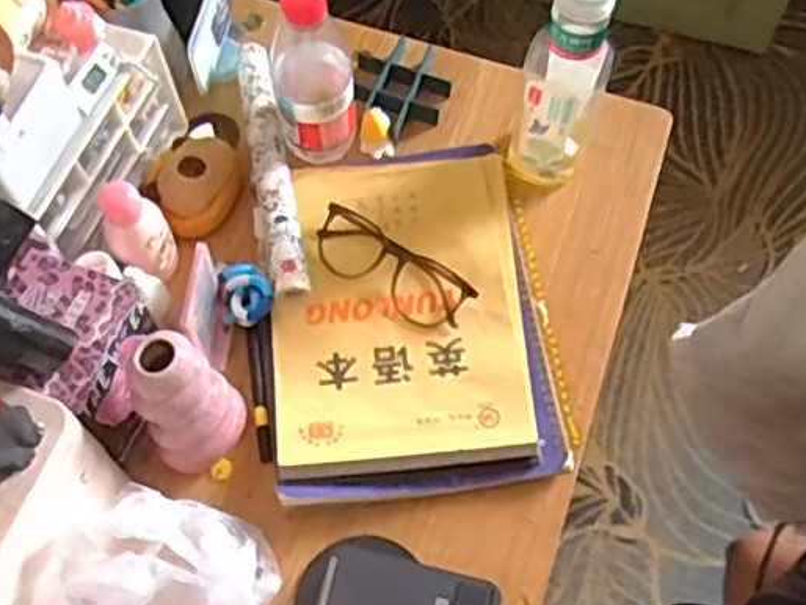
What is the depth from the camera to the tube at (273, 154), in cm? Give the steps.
Edge pixels: (246, 42), (290, 295)
True span parallel to the image plane ≈ 21.3 cm
Apparent span = √((290 - 246)² + (295 - 42)²) = 257 px
Focal length ≈ 910 px
Depth = focal length × true span / apparent span = 910 × 21.3 / 257 = 75.4 cm
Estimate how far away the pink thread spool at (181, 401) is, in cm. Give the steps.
Edge pixels: (124, 348), (244, 430)
True span parallel to the image plane ≈ 9.7 cm
Apparent span = √((244 - 124)² + (430 - 348)²) = 145 px
Depth = focal length × true span / apparent span = 910 × 9.7 / 145 = 60.9 cm
